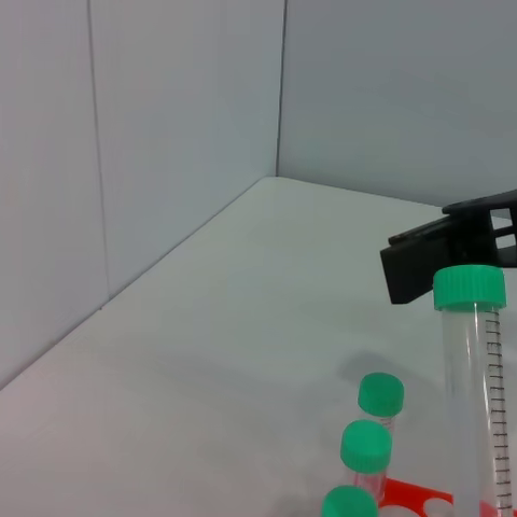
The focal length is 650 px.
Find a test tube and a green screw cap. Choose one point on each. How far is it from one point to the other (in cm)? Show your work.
Test tube: at (381, 390), depth ≈ 30.1 cm
Green screw cap: at (367, 442), depth ≈ 26.8 cm
Difference in the image plane ≈ 1.7 cm
Depth difference = 30.1 - 26.8 = 3.3 cm
Straight-line distance = √(difference in the image plane² + depth difference²) = √(1.7² + 3.3²) = 3.7 cm
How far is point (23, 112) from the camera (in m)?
0.41
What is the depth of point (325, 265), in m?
0.66
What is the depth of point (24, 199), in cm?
43.2
